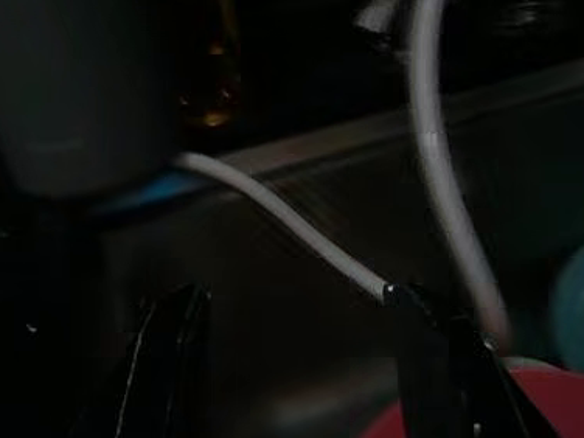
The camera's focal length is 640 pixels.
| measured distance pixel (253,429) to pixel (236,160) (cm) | 18.0 |
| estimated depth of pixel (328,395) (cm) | 44.7 |
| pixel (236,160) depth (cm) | 40.4 |
